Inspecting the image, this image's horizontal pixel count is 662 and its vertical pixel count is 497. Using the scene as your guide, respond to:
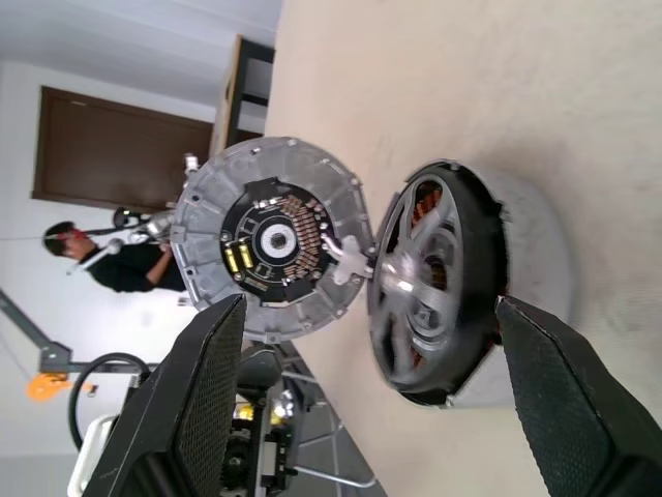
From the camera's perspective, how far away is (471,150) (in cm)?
18.3

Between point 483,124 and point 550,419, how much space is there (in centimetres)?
13.5

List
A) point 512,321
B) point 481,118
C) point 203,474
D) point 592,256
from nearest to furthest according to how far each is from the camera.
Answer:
point 203,474 < point 512,321 < point 592,256 < point 481,118

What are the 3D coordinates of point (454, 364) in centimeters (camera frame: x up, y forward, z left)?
(-3.6, 12.4, -4.0)

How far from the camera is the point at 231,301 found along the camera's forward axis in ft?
0.32

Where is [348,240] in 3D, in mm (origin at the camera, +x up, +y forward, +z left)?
(3, 177, -10)

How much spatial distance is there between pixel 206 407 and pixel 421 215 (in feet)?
0.34

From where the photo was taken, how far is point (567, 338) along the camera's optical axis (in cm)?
7.8

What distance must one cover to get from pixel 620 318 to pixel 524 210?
4.1 cm

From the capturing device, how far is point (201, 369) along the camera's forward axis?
7.3 centimetres

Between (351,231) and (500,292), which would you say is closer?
(500,292)

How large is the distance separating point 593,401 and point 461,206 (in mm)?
70

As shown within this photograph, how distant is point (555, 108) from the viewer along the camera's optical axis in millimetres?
140

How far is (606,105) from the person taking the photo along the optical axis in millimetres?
123

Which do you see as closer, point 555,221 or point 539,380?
point 539,380

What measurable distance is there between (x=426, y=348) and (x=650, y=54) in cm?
10.7

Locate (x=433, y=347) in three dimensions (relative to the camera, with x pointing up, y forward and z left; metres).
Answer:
(-0.031, 0.128, -0.034)

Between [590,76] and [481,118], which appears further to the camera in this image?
[481,118]

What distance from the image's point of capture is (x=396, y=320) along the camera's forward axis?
15.3 cm

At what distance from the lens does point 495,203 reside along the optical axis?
0.13m

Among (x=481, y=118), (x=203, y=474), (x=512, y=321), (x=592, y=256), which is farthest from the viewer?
(x=481, y=118)

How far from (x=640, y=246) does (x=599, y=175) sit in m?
0.03

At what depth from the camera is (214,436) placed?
0.07 metres
